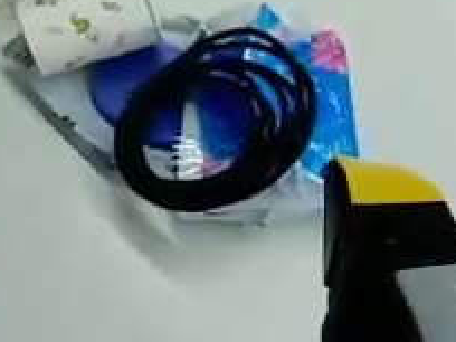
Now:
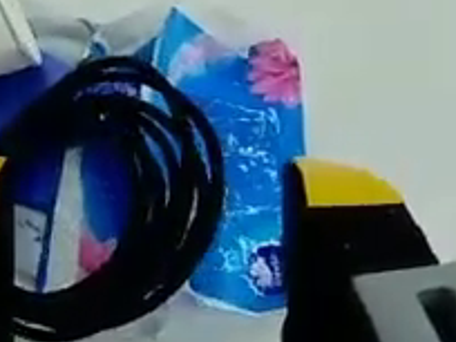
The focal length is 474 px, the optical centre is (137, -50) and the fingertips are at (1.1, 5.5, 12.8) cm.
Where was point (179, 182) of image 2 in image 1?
[287, 114]
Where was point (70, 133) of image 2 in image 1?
[189, 91]
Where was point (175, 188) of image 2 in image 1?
[284, 118]
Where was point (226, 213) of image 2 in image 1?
[313, 133]
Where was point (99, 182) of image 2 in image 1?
[217, 119]
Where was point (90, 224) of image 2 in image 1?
[210, 150]
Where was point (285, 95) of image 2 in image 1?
[336, 65]
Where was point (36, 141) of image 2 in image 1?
[163, 100]
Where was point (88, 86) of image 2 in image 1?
[209, 53]
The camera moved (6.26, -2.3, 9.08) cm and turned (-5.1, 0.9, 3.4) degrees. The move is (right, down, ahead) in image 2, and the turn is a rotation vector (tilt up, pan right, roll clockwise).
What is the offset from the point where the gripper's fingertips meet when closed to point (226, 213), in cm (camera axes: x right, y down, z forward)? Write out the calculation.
In image 1: (313, 133)
Lens distortion: noticeable, but triangulation still works here
Corrected for the turn = (313, 133) rotated by (5.1, -0.9, -3.4) degrees = (309, 75)
Parallax in y = 75 − 213 = -138 px
Pixels from centre = 75 − (-50) = 125 px
Depth = (focal length × move down − pixels from centre × move ahead) ÷ parallax = (474 × (-2.3) − 125 × 9.08) ÷ (-138) = (-1090.2 − 1135) ÷ (-138) = -2225.2 ÷ (-138) = 16.1 cm
Right of the camera ≈ 3.5 cm
Down from the camera ≈ 10.2 cm
Offset = (right, down, depth) − fingertips = (3.5, 10.2, 16.1) − (1.1, 5.5, 12.8) = (2.4, 4.7, 3.3) cm
Between the fingers? no
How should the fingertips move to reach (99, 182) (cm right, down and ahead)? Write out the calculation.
In image 1: (217, 119)
Lens distortion: too large to triangulate
Depth by eye ≈ 17.6 cm
Right of the camera ≈ -1.6 cm
Down from the camera ≈ 9.4 cm
Offset = (right, down, depth) − fingertips = (-1.6, 9.4, 17.6) − (1.1, 5.5, 12.8) = (-2.7, 3.9, 4.8) cm
Between the fingers? no
